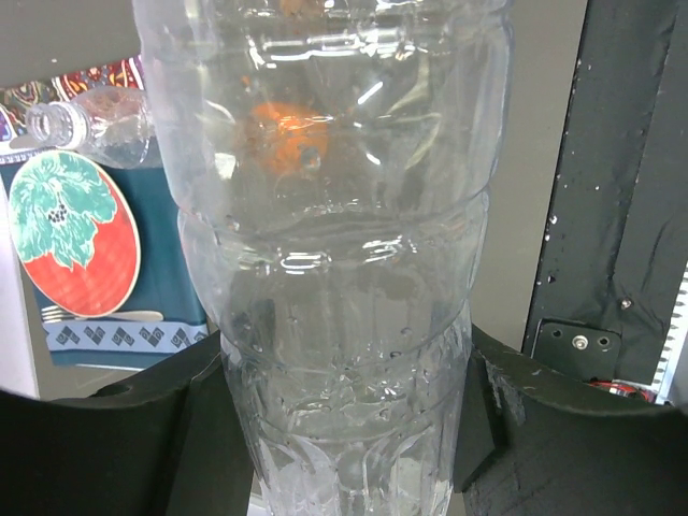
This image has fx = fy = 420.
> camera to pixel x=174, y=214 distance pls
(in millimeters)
502 millimeters
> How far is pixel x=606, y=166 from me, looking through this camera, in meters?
0.36 meters
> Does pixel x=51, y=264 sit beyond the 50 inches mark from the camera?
no
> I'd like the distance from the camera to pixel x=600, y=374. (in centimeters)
39 centimeters
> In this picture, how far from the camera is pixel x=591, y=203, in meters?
0.37 meters
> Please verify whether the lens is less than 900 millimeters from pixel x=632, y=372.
yes
